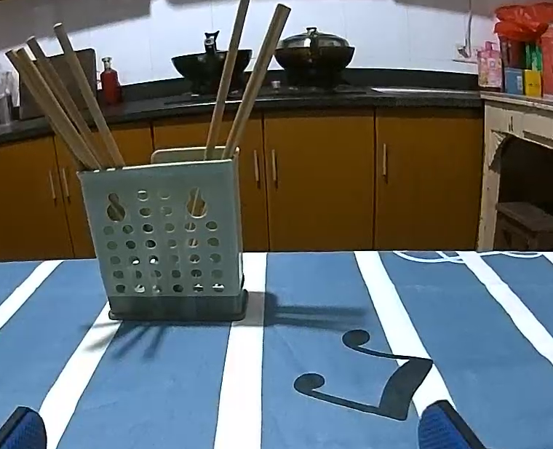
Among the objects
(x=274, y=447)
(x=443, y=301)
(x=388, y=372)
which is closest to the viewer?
(x=274, y=447)

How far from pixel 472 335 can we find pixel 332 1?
190.6 centimetres

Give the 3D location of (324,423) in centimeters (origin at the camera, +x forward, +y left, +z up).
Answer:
(26.7, -3.3, -12.6)

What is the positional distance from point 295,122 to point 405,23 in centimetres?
91.8

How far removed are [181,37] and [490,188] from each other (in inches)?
57.78

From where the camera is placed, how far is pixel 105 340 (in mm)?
365

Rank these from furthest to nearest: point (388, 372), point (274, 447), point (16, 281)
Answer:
point (16, 281)
point (388, 372)
point (274, 447)

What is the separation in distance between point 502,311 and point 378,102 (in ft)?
3.95

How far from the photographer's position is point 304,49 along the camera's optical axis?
1622 mm

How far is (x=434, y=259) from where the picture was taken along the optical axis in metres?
0.51

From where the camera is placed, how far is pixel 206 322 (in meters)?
0.40

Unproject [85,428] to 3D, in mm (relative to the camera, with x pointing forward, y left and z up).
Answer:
(258, 127, -135)

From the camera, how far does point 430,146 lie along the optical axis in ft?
5.00

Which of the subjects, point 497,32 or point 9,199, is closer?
point 9,199

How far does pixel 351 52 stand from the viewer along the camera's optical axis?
5.415 ft

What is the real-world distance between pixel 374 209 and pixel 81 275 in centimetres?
125.9

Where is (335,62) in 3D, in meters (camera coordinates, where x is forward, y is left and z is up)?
(1.659, -0.236, 0.628)

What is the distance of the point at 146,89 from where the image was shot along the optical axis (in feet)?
6.57

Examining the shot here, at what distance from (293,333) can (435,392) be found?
133 millimetres

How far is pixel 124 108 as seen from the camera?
170.0cm

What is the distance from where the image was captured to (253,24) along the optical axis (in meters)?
1.93

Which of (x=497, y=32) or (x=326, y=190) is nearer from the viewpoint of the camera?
(x=326, y=190)

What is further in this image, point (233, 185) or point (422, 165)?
point (422, 165)
